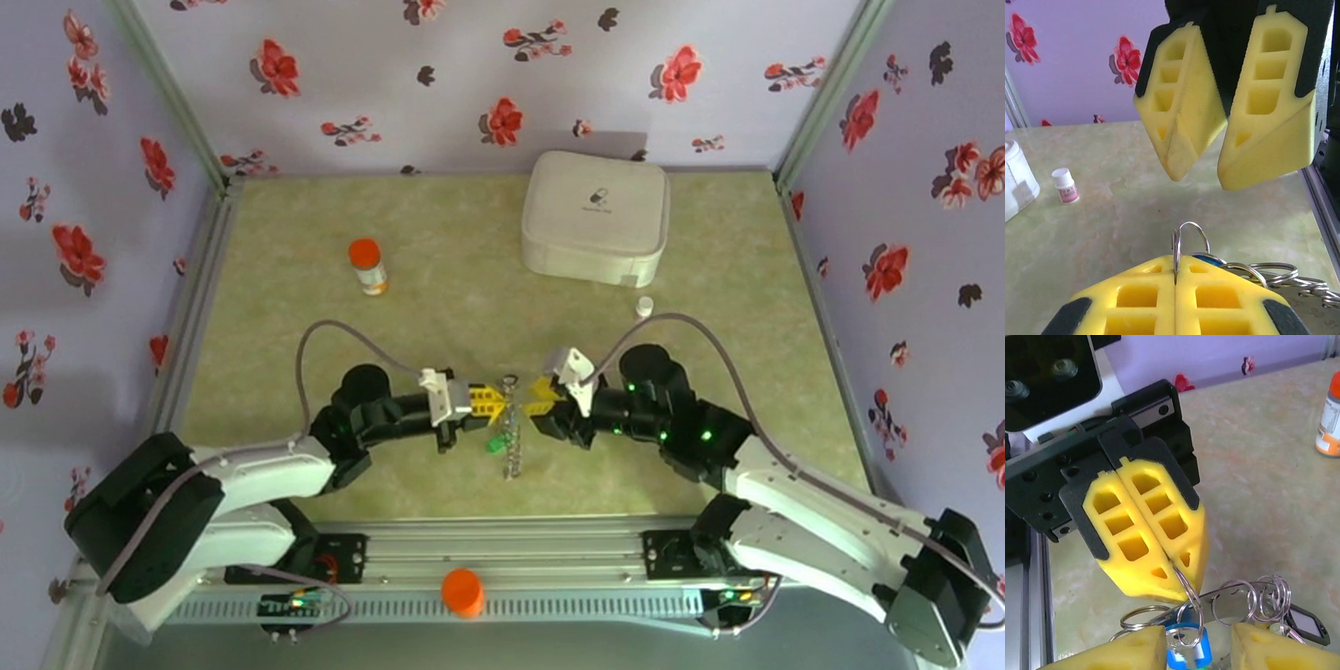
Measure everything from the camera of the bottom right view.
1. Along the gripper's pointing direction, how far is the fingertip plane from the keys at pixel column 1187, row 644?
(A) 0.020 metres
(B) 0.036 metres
(A)
